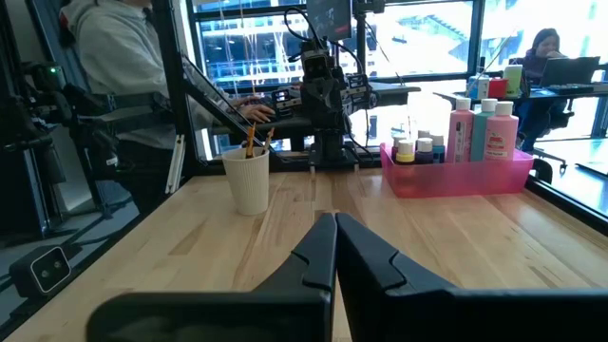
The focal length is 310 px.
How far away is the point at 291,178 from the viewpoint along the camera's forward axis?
0.721 m

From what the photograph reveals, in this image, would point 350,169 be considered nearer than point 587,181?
Yes

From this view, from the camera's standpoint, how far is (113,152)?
0.806 metres

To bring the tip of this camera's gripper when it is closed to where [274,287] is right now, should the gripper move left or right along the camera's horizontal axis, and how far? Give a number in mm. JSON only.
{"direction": "left", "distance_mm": 18}

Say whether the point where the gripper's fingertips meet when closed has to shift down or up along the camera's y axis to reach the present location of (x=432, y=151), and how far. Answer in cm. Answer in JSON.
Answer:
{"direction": "up", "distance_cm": 5.6}

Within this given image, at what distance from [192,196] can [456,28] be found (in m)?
3.725

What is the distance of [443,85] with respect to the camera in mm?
3600

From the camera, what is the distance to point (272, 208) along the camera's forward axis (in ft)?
1.892

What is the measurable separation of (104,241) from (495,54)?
13.254 ft

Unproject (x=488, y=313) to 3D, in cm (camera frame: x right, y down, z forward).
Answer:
(2.1, 1.7, 3.6)

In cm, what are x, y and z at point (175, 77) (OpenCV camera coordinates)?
(-30.9, -21.4, 70.0)

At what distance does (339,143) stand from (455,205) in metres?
0.310

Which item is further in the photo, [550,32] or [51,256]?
[550,32]

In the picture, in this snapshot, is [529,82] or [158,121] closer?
[158,121]

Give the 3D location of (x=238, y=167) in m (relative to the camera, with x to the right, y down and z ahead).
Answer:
(-0.119, -0.006, 0.511)

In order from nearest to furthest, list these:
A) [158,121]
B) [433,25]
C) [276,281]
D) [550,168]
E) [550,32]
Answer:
1. [276,281]
2. [550,168]
3. [158,121]
4. [550,32]
5. [433,25]

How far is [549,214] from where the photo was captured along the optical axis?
0.489m

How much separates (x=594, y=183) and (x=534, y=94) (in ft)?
3.532

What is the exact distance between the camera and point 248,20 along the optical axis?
3.407m

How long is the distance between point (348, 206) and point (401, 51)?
3436 millimetres

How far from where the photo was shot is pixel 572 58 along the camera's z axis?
2.306 metres

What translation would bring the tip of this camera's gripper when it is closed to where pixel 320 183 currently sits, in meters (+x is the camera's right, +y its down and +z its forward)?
(0.011, 0.009, 0.568)

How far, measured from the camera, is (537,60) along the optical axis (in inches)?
98.59

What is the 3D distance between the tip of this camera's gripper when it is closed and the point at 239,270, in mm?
332

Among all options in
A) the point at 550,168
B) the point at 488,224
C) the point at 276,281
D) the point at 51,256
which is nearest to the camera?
the point at 276,281

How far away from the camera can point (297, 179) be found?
71.9 cm

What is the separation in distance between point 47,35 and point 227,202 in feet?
8.306
